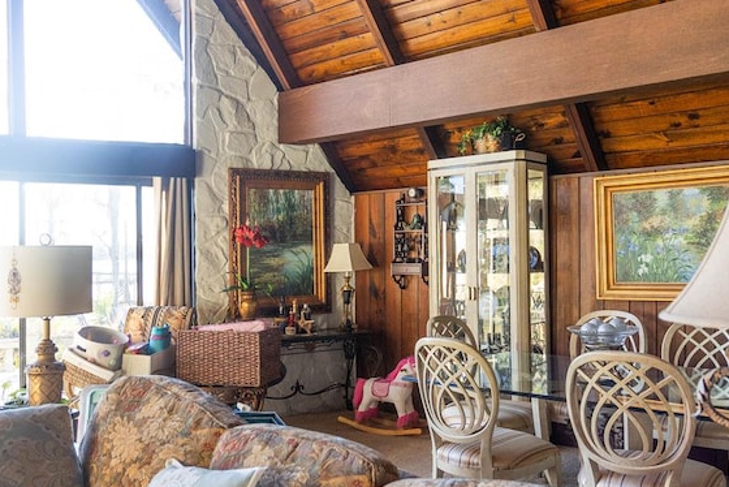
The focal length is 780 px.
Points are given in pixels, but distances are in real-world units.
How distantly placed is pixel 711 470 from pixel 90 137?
4.66m

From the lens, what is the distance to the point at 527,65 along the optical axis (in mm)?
4633

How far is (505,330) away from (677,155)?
162 cm

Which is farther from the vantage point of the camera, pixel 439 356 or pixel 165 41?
pixel 165 41

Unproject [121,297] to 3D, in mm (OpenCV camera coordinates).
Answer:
(-1868, 416, 5991)

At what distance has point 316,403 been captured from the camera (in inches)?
262

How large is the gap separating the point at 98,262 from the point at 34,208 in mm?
600

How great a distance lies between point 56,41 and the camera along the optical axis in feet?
18.8

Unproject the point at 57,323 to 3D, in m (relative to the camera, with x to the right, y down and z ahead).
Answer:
(-2.24, 0.59, 5.70)

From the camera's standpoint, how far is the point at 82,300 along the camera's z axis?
10.1 ft

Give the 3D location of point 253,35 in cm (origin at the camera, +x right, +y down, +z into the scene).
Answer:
(-92, -171, 644)

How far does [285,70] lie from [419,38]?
1404 millimetres

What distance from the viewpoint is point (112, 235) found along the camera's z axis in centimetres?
595

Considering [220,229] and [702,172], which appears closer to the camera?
[702,172]

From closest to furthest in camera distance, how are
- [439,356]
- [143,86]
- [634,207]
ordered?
[439,356] < [634,207] < [143,86]

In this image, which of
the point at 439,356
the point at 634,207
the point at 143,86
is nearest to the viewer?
the point at 439,356

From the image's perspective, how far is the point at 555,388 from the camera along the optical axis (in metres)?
3.63

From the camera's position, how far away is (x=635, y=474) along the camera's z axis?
307 centimetres

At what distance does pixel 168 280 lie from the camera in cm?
607

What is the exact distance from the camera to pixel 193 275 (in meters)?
6.21

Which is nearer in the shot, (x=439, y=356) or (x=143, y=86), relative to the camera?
(x=439, y=356)

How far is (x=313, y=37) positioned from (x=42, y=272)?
355 cm

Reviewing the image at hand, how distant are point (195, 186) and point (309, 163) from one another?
40.5 inches
